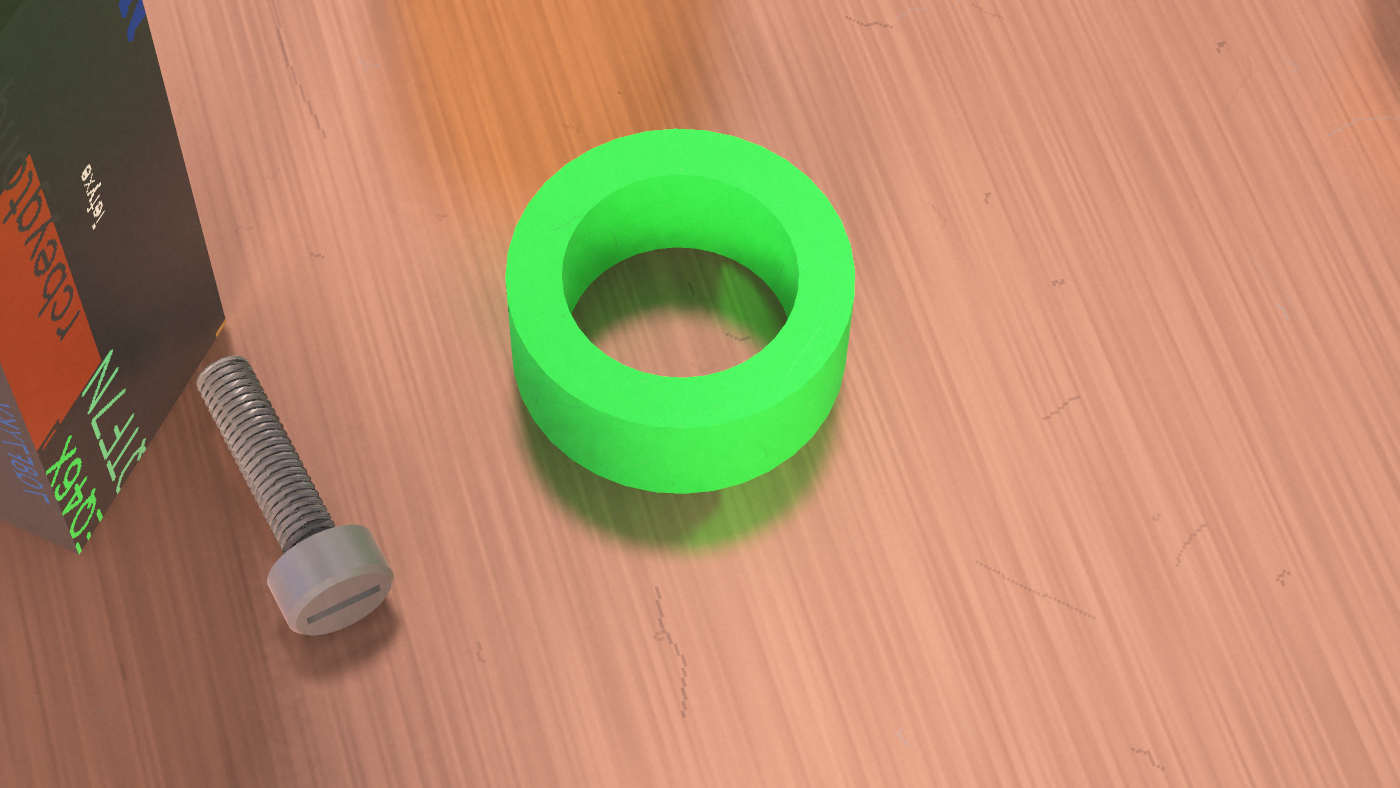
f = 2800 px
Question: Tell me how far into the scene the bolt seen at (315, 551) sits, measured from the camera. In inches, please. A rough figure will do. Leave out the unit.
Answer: 14

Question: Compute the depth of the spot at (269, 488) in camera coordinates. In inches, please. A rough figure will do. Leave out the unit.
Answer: 15

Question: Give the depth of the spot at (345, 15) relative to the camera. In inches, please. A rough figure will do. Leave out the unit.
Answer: 17

